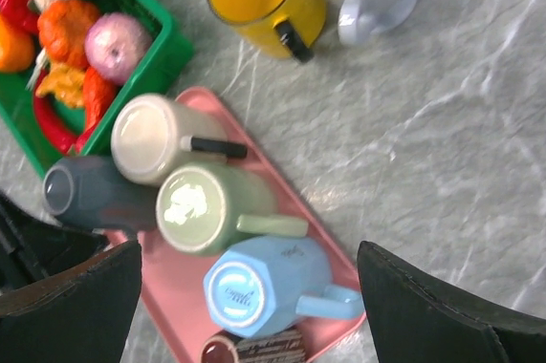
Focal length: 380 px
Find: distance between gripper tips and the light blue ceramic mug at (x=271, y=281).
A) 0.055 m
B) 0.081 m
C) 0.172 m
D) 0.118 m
D

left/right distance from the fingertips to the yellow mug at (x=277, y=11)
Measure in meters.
Right: 0.016 m.

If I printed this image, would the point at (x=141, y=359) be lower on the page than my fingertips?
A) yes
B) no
A

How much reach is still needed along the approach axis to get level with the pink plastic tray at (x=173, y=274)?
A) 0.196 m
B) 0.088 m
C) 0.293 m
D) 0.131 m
D

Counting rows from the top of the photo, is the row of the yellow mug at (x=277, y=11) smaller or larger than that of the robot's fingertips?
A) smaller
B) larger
A

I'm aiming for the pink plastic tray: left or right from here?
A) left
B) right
A

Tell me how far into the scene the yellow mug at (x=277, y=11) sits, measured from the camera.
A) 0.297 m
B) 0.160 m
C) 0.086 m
A

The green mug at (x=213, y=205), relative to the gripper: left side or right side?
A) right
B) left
B

